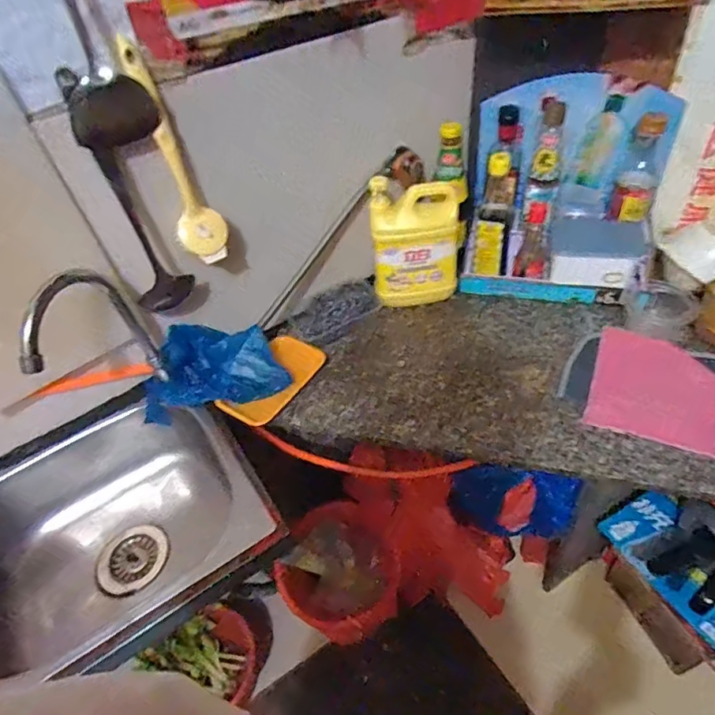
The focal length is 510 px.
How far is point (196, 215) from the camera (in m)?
0.62
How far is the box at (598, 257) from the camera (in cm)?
93.0
